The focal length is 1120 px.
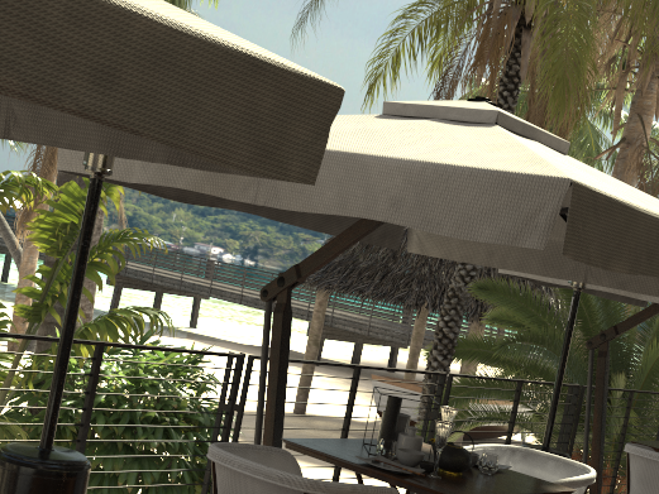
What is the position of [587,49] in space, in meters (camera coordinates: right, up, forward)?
(2.77, 2.12, 12.01)

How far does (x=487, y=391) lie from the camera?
1336cm

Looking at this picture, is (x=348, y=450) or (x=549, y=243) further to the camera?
(x=549, y=243)

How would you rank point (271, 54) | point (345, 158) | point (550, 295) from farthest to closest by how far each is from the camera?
point (550, 295) > point (345, 158) > point (271, 54)

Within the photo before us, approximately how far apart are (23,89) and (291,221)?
13.0ft

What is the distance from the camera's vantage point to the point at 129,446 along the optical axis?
428 inches

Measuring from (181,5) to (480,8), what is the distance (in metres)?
9.32

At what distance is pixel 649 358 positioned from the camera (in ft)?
43.5

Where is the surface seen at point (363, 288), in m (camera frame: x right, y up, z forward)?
(0.72, -0.88, 23.47)

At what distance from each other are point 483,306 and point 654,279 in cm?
1768

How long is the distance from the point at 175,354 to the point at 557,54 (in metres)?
5.10

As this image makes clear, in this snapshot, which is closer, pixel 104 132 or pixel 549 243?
pixel 104 132

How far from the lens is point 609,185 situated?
397 centimetres

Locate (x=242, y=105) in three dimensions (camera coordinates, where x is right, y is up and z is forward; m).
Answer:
(-0.16, 0.27, 2.15)

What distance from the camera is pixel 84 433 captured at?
15.9 feet

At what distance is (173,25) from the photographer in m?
2.00

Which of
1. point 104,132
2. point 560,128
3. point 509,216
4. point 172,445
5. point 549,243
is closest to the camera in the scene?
point 104,132

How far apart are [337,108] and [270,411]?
3142 millimetres

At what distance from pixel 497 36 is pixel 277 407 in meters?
9.33

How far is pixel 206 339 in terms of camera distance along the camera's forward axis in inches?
1785

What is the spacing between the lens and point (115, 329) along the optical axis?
34.0 feet

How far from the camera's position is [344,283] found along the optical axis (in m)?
23.9

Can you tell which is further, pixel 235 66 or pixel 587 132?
pixel 587 132
